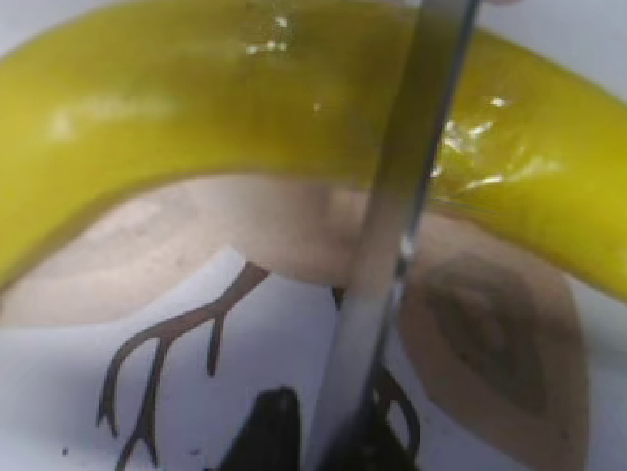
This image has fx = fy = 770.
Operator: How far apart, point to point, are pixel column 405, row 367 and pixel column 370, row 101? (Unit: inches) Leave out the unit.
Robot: 2.5
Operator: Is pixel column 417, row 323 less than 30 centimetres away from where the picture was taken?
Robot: Yes
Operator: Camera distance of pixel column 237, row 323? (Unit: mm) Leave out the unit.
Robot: 164
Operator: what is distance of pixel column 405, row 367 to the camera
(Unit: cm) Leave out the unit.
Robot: 16.6
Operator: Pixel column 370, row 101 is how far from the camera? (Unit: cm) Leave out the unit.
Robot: 13.0
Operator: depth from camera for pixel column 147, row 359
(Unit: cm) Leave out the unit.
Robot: 16.4
